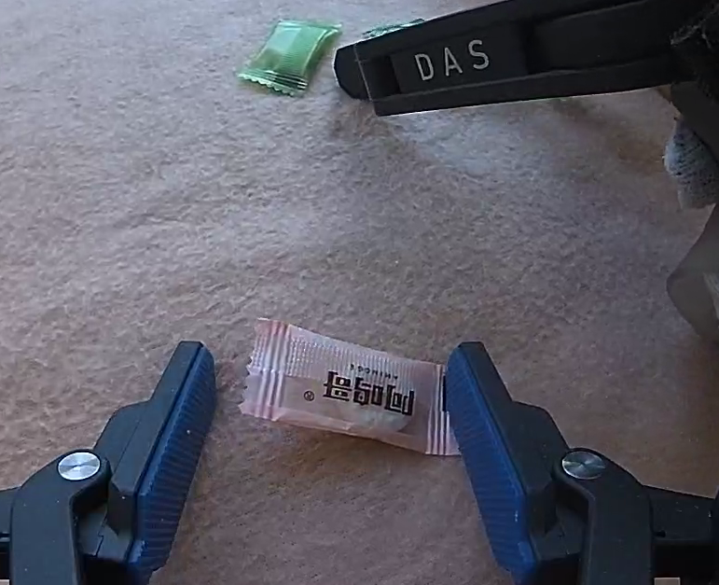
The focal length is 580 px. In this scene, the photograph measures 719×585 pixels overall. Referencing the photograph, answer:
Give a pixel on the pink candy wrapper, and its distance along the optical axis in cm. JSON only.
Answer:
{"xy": [352, 400], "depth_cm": 12.2}

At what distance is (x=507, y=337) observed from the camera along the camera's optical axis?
0.456ft

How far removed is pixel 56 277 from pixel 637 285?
0.159 meters

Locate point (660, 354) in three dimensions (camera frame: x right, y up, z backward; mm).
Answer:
(81, -19, -139)

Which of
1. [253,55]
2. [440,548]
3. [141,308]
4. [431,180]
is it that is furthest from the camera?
[253,55]

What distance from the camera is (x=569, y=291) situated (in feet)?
0.487

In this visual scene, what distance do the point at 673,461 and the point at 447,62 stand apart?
0.108 m

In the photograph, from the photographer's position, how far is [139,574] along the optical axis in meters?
0.070

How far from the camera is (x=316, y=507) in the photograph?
111 mm

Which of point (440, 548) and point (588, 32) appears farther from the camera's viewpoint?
point (440, 548)

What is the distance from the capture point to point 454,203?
0.163m

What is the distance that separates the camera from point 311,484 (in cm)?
11.4

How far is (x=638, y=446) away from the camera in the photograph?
12.4 cm

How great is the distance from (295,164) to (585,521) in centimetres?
13.2

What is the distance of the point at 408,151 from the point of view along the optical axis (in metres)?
0.176

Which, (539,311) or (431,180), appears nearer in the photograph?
(539,311)

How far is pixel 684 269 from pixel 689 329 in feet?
0.083

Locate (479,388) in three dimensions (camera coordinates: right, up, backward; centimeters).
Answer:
(2.1, -1.7, -10.0)
